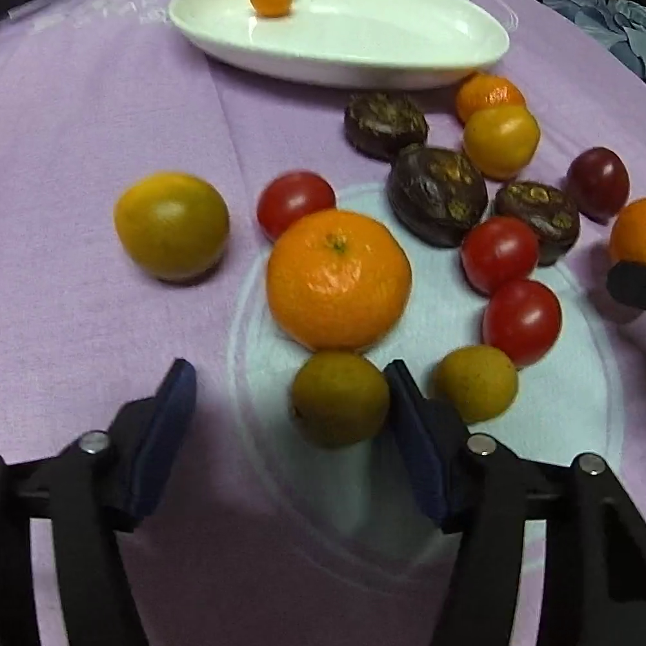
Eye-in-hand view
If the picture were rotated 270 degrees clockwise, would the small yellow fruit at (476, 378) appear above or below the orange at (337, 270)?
Above.

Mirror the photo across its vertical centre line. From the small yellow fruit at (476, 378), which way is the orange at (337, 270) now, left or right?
Right.

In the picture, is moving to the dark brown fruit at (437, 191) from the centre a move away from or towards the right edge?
Towards.

